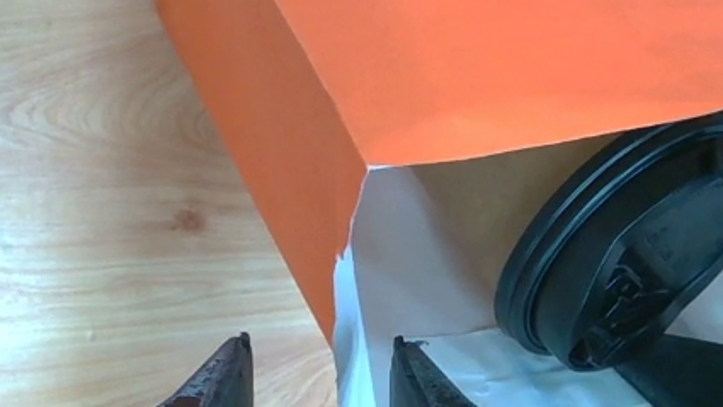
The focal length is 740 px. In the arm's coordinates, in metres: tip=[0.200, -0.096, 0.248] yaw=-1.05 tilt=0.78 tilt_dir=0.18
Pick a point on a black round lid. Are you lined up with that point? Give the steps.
Black round lid: at (631, 239)
Spot straight below the gripper: (171, 227)
Error right in the picture ≈ 0.088 m
Error up in the picture ≈ 0.020 m
Picture right, in the arm's axes = (cos(yaw), sin(yaw)) = (cos(-1.05), sin(-1.05)) = (0.498, -0.867)
Picture up, in the arm's axes = (-sin(yaw), cos(yaw)) = (0.867, 0.498)
Move = error right · picture right + error up · picture up = 0.088 · (0.498, -0.867) + 0.020 · (0.867, 0.498) = (0.061, -0.066) m
New position = tip + move = (0.200, -0.096) + (0.061, -0.066) = (0.261, -0.162) m
Distance to move = √(0.061² + (-0.066)²) = 0.090 m
Lined up (within 0.02 m)? 0.090 ≥ 0.02, so no
